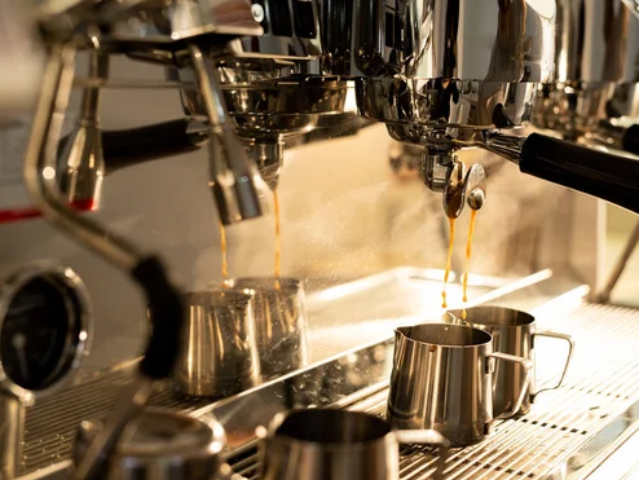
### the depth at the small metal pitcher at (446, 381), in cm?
74.5 cm.

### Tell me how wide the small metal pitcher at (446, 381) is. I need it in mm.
Approximately 74 mm.

